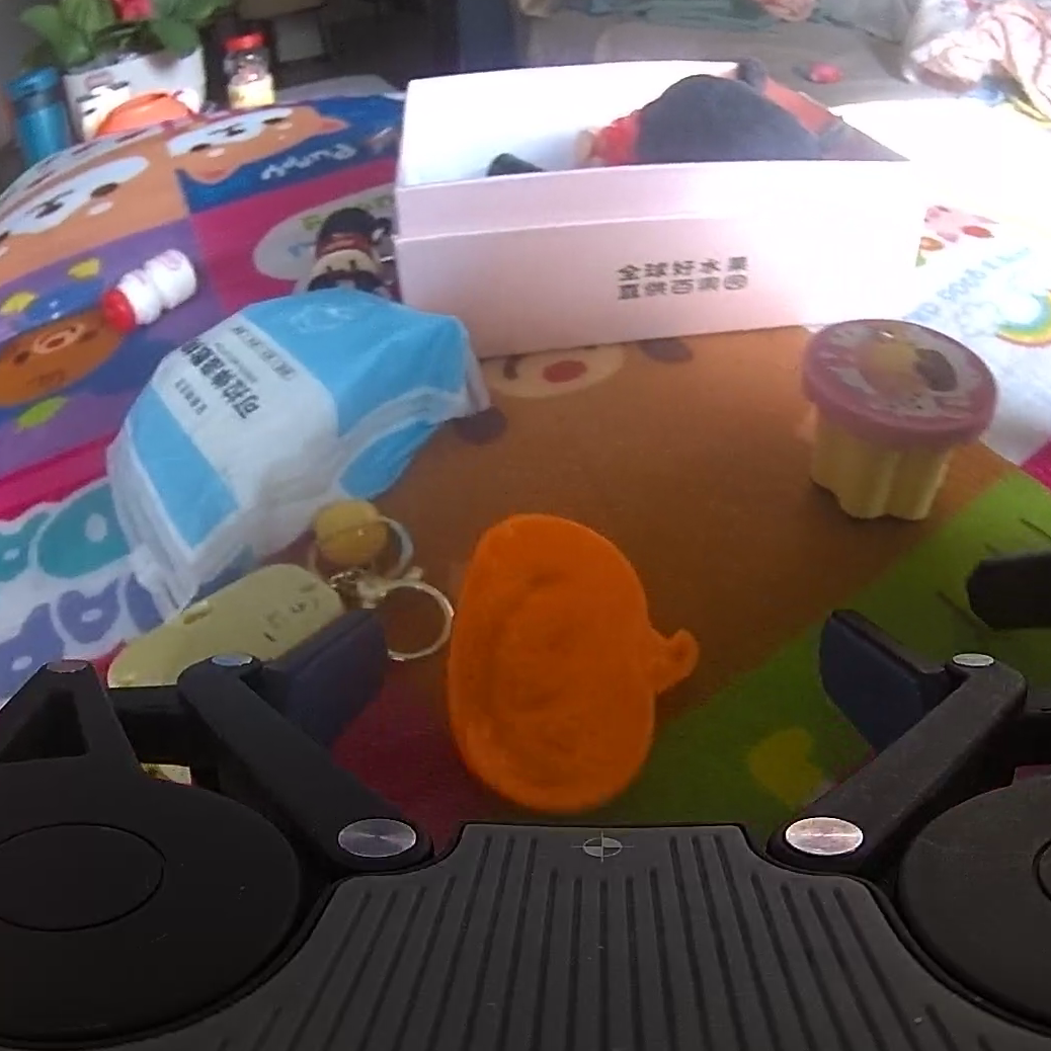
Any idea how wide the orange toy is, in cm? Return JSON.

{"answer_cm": 4.3}

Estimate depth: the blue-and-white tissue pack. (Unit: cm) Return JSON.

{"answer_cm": 17.6}

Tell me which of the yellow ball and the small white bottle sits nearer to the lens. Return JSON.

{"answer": "yellow ball"}

